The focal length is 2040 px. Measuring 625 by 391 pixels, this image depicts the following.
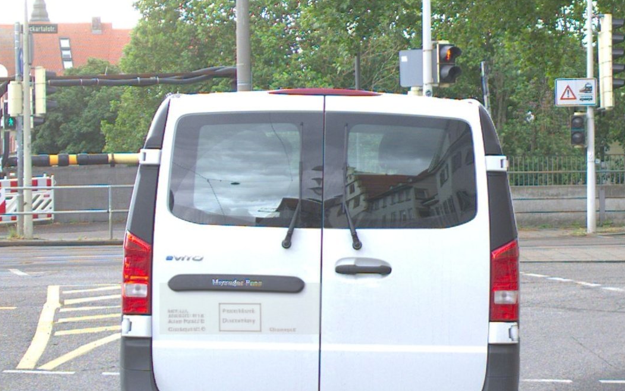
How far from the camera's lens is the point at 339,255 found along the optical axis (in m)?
8.77

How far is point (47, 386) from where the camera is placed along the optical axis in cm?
1360

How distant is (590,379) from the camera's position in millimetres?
14756

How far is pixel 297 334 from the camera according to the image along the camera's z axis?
346 inches

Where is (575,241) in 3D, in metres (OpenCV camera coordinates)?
(4.17, 0.73, 32.26)

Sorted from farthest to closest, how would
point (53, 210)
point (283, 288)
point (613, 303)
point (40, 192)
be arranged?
point (40, 192), point (53, 210), point (613, 303), point (283, 288)

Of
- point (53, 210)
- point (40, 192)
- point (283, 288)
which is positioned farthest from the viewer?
point (40, 192)

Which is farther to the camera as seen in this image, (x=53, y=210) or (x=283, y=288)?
(x=53, y=210)

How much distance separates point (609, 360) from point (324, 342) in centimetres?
767

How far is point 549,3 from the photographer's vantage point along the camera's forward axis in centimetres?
4583

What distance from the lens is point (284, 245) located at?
346 inches

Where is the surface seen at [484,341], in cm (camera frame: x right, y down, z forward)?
(74, 62, 876)

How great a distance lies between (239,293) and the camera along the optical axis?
28.8 ft

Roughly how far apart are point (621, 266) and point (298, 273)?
1787 centimetres

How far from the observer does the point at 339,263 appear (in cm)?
878

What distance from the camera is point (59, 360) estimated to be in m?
15.2

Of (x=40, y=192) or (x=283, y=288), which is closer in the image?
(x=283, y=288)

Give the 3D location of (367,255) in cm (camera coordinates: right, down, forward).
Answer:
(24, 26, 878)

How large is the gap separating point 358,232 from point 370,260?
0.18 metres

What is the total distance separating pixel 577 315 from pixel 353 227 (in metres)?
11.4

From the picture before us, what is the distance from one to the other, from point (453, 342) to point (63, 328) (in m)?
9.50

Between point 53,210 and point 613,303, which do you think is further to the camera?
point 53,210

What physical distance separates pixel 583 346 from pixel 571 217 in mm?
22002
